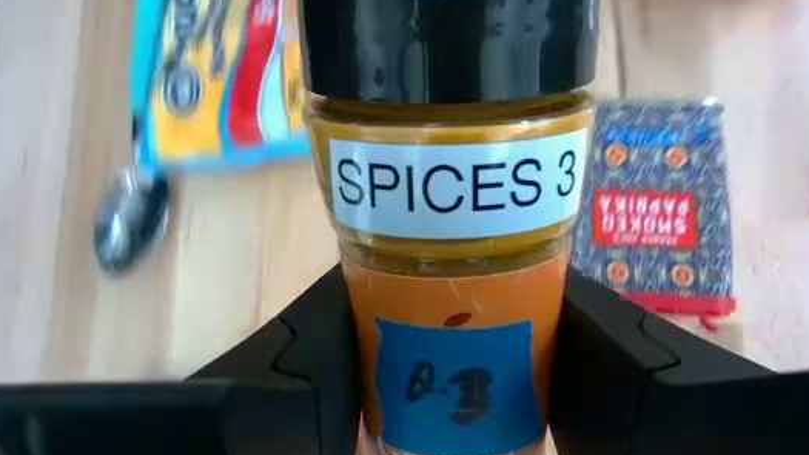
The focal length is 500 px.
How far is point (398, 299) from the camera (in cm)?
6.9
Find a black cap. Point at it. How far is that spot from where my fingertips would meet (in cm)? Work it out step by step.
Where the fingertips would meet: at (456, 278), depth: about 10.9 cm
Black cap: at (449, 2), depth: about 5.7 cm
Ahead = object depth - fingertip depth = 5.7 - 10.9 = -5.2 cm
Right of the fingertips: about -0.6 cm
Down from the fingertips: about -4.0 cm
Total distance = sqrt(ahead^2 + right^2 + down^2) = sqrt((-5.2)^2 + (-0.6)^2 + (-4.0)^2) = 6.6 cm
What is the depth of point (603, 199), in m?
0.189
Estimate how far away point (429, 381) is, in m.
0.071
